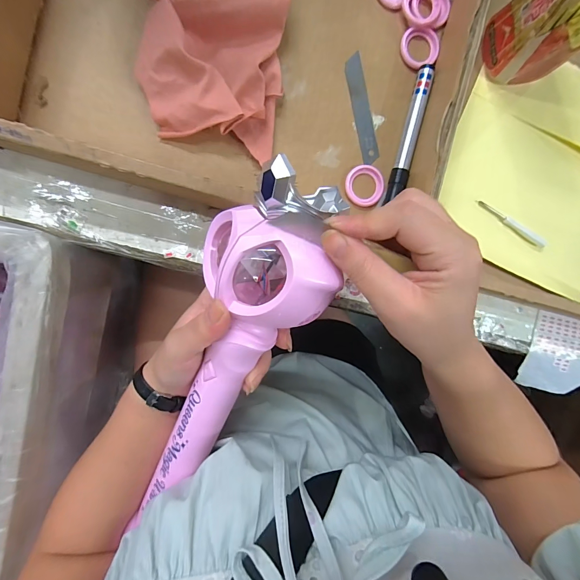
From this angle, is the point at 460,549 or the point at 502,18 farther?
the point at 502,18

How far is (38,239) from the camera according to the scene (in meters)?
0.25

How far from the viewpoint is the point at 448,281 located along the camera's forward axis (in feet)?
0.57

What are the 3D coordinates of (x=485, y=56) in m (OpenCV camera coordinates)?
(0.187, -0.223, 0.316)

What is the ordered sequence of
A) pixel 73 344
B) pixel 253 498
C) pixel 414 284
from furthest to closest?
1. pixel 73 344
2. pixel 253 498
3. pixel 414 284

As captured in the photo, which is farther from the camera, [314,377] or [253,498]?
[314,377]

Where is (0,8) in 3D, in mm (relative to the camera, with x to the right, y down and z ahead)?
(-197, -191, 225)

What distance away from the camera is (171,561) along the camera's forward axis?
20.1 cm

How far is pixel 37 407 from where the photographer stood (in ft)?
0.90

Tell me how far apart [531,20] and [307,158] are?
0.686 ft

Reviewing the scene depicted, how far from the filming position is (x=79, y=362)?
374mm

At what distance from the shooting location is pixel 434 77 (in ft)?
1.01

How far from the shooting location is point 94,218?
287mm

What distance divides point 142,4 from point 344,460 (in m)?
0.44

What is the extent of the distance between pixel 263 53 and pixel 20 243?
0.24 m

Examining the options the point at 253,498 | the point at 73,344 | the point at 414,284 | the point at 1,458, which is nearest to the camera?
the point at 414,284

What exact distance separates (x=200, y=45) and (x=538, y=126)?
0.33 meters

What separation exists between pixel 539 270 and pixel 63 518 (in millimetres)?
509

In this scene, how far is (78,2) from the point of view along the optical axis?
0.27 metres

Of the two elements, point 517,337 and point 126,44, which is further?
point 517,337

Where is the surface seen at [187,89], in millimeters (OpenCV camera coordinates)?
(-81, -159, 262)

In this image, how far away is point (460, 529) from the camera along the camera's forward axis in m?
0.20

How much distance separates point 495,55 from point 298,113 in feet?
0.63
